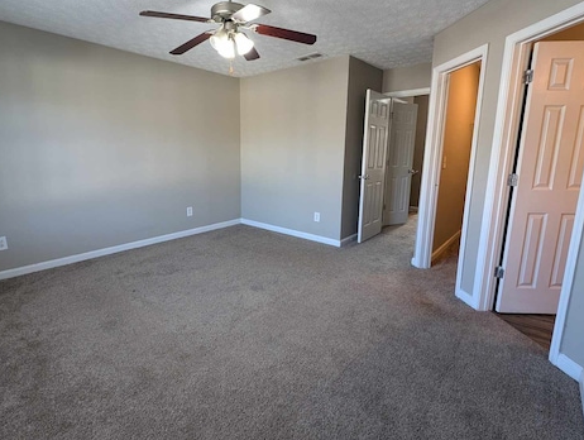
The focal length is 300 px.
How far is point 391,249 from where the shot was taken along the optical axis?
4191 mm

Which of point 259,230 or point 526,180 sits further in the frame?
point 259,230

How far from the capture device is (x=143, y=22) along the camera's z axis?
8.36ft

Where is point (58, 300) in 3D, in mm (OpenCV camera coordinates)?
(-2056, 694, 2539)

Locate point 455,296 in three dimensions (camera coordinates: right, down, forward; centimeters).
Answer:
(146, 68, 297)

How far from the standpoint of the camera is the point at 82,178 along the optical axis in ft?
10.6

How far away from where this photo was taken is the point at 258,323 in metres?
2.38

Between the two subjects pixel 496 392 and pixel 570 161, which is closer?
pixel 496 392

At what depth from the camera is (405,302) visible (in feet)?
9.25

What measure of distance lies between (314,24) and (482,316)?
2.91 metres

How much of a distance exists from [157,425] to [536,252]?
2.89 m

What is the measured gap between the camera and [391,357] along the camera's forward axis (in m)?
2.10

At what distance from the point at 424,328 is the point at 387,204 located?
10.2ft

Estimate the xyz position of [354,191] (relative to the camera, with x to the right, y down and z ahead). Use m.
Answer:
(0.84, -0.42, 4.37)

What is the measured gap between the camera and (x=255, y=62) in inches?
154

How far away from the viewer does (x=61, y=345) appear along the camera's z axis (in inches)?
78.4

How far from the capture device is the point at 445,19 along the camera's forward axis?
2721mm

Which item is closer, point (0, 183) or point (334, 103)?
point (0, 183)

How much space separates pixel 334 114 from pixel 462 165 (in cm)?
187

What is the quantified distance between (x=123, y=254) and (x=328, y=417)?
3.09 m

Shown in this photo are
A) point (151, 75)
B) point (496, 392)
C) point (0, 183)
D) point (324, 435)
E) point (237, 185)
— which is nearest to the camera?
point (324, 435)

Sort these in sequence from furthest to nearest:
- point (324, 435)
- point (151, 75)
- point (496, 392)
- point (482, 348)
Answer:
point (151, 75), point (482, 348), point (496, 392), point (324, 435)

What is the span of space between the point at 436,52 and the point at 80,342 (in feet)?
13.2
